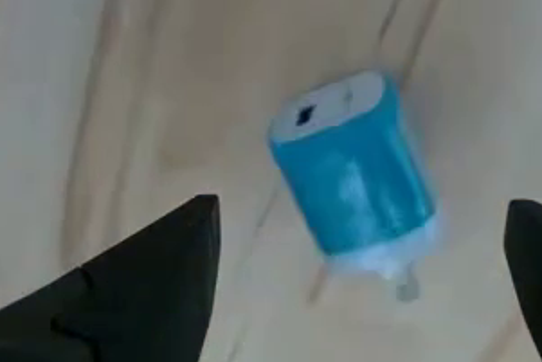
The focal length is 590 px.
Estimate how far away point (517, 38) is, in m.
0.142
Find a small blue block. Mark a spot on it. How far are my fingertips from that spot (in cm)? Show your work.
Where the fingertips would meet: at (366, 220), depth ≈ 10.9 cm
Small blue block: at (355, 177), depth ≈ 12.1 cm
Ahead = object depth - fingertip depth = 12.1 - 10.9 = 1.2 cm
Right of the fingertips ≈ -0.1 cm
Down from the fingertips ≈ -0.7 cm
Total distance = √(ahead² + right² + down²) = √(1.2² + (-0.1)² + (-0.7)²) = 1.4 cm
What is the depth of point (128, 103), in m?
0.144
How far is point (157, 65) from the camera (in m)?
0.141
